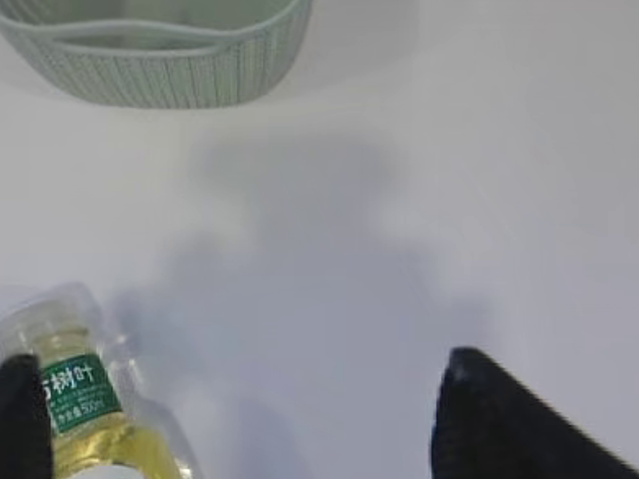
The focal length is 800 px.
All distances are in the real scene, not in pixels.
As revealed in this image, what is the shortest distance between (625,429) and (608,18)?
0.214 meters

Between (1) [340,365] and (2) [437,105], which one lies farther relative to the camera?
(2) [437,105]

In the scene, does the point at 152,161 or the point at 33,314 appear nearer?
the point at 33,314

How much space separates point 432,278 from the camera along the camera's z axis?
0.389m

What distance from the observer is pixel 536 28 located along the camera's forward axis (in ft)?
1.441

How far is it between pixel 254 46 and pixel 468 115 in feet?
0.436

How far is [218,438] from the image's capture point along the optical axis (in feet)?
1.178

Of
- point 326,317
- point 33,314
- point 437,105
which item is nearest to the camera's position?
point 33,314

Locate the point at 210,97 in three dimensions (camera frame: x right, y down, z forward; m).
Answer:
(-0.054, -0.070, 0.391)

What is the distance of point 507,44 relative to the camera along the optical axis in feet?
1.428

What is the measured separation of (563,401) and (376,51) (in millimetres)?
197

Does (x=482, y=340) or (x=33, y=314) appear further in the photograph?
(x=482, y=340)

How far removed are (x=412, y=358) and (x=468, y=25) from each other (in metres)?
0.185

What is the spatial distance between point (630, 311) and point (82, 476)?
0.254m

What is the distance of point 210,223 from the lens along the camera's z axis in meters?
0.392

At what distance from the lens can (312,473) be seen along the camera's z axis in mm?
357

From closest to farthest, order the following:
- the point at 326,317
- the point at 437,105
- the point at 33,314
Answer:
1. the point at 33,314
2. the point at 326,317
3. the point at 437,105

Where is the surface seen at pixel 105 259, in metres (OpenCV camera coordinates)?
(-0.104, 0.010, 0.383)

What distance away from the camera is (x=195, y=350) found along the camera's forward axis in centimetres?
37.1

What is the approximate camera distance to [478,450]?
10.5cm

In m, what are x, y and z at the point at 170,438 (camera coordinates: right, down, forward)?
(-0.066, 0.089, 0.358)

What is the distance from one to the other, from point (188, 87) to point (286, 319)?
0.119m

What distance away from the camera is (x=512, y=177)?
0.409 metres
